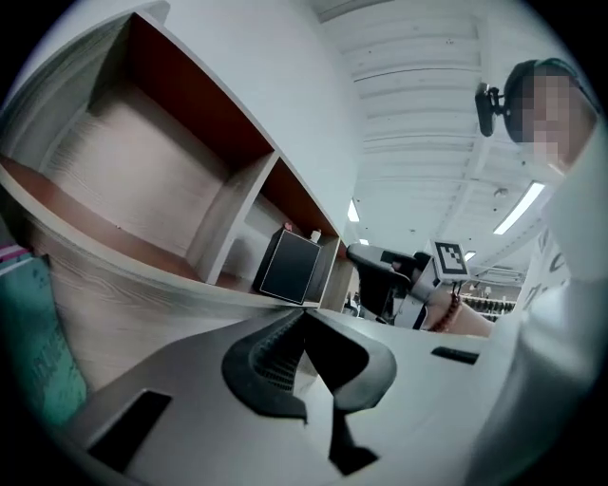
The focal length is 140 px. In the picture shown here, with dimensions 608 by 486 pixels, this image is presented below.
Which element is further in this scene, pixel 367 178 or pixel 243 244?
pixel 367 178

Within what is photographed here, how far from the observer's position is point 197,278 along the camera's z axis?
14.1 cm

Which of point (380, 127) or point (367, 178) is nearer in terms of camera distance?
point (380, 127)

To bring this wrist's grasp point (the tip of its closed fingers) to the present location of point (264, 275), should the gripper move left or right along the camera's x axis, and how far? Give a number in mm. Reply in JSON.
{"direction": "left", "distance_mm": 70}

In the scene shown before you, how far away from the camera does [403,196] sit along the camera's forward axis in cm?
211.8

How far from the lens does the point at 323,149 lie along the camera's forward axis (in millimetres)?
557

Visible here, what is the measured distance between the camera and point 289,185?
27.5 cm

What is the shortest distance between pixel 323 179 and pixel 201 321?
625 mm

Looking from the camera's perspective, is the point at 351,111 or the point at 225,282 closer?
the point at 225,282

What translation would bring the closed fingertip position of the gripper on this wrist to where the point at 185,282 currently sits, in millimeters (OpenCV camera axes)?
(-127, -10, 10)

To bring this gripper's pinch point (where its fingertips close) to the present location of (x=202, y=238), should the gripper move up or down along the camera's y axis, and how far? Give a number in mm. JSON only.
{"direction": "up", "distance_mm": 55}

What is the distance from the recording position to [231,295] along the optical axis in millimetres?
165

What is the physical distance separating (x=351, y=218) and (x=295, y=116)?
2.443 metres

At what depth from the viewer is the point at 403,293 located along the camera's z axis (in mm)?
176

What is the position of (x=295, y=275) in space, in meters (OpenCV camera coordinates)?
(-0.011, 0.063, 0.246)

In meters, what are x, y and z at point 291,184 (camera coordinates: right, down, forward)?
(-0.022, -0.108, 0.269)

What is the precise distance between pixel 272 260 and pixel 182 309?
20.6cm

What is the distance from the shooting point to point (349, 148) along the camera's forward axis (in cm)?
80.8

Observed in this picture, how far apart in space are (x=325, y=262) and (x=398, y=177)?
2.213m

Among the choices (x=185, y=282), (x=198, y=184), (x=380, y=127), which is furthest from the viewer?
(x=380, y=127)

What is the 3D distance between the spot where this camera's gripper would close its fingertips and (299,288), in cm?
14.0

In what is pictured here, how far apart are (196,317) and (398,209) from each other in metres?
3.131

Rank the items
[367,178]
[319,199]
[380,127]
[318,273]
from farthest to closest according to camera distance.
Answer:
[367,178]
[380,127]
[319,199]
[318,273]

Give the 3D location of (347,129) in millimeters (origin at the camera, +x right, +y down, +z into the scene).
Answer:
(288, -712, 767)

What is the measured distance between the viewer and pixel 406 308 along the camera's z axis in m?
0.158

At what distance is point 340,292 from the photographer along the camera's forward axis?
59.9cm

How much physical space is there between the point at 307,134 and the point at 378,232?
12.201ft
